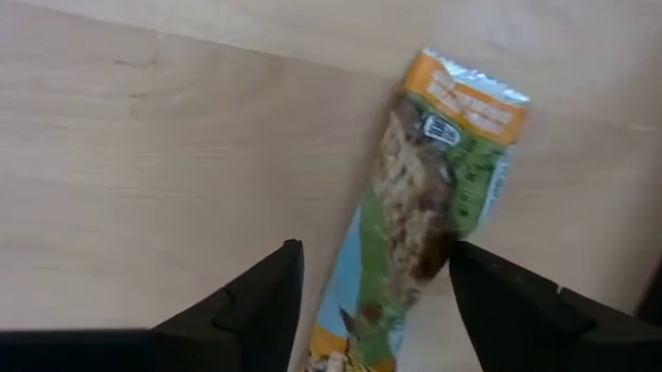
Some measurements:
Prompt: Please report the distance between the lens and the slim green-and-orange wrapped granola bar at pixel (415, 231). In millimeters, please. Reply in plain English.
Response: The slim green-and-orange wrapped granola bar at pixel (415, 231) sits about 114 millimetres away.

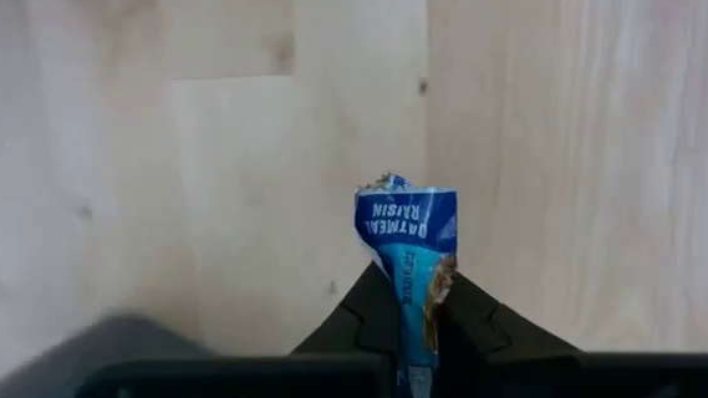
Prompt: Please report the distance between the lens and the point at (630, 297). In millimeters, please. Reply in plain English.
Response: The point at (630, 297) sits about 161 millimetres away.

